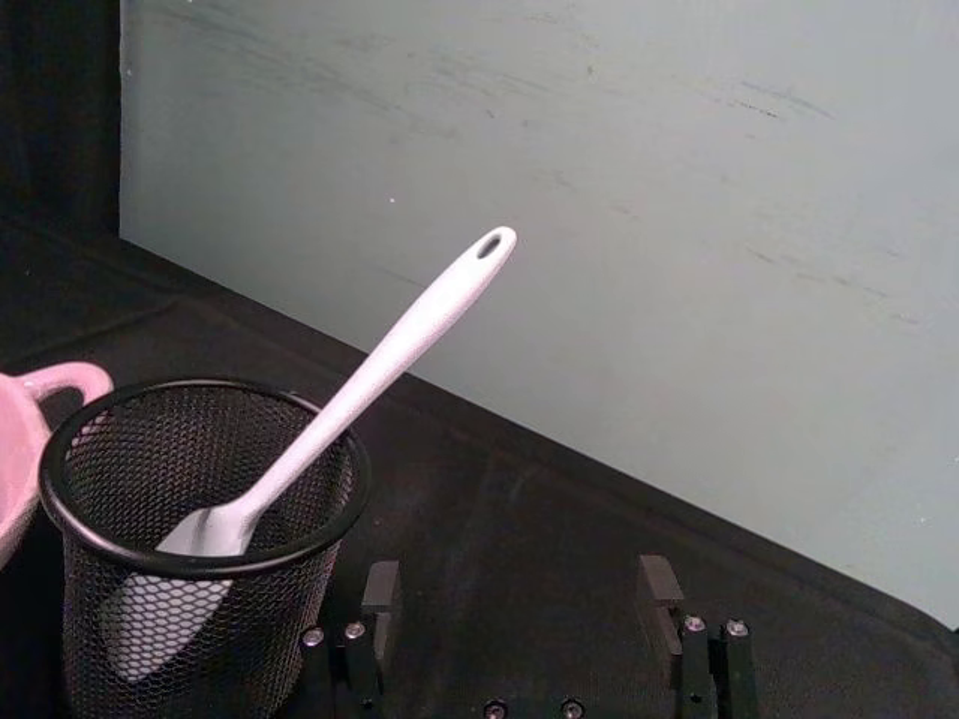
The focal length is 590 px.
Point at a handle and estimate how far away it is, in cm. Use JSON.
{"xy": [454, 291], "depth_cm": 19.9}
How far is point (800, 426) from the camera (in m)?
0.671
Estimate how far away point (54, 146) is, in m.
0.756
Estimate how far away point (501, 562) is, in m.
0.321
